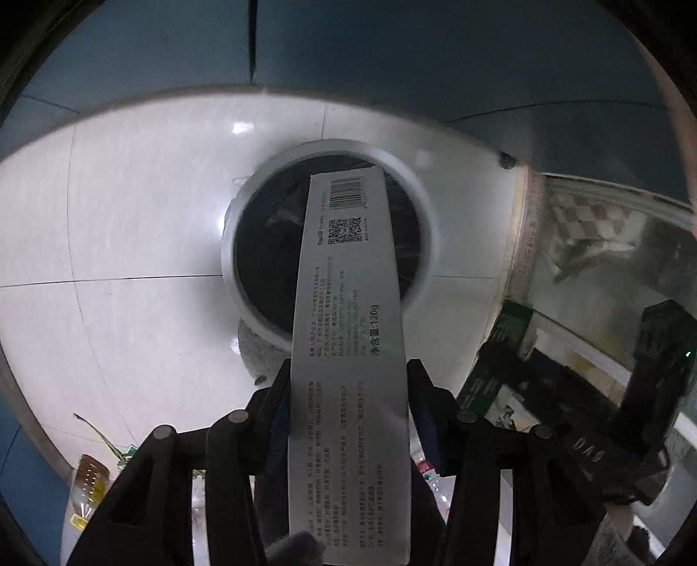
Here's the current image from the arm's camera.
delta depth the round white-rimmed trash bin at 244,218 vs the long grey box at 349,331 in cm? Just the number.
13.4
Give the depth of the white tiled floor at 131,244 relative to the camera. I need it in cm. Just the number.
40.8
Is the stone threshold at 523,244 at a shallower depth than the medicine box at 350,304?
No.
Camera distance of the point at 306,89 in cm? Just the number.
29.8
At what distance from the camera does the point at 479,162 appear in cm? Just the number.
57.5
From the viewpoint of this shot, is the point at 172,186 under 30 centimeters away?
No.
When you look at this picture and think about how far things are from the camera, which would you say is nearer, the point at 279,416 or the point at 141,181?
point at 279,416
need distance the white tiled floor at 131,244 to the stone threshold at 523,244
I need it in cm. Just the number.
103.8
